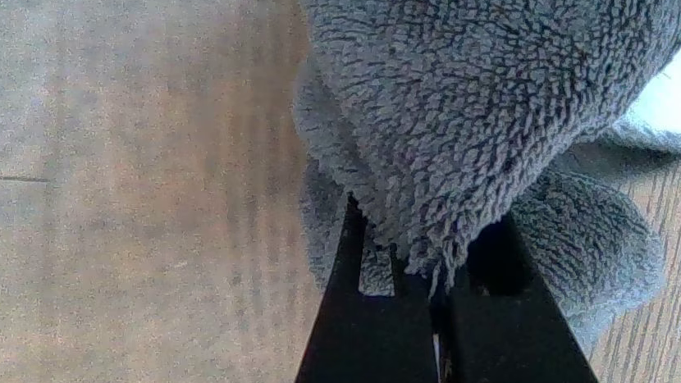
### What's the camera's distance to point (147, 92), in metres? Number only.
0.181

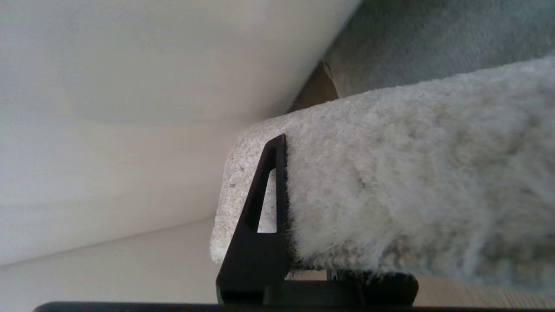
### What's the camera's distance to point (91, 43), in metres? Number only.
0.129

